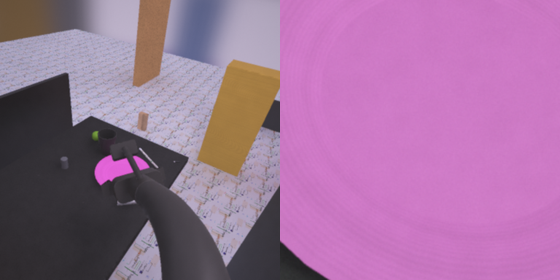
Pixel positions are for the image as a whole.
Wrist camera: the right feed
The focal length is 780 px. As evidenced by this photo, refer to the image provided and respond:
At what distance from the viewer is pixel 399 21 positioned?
34.6 centimetres

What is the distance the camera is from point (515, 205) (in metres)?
0.31

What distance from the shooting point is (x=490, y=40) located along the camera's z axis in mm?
350

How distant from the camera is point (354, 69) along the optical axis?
0.33m

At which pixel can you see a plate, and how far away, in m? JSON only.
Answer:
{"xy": [457, 116], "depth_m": 0.325}
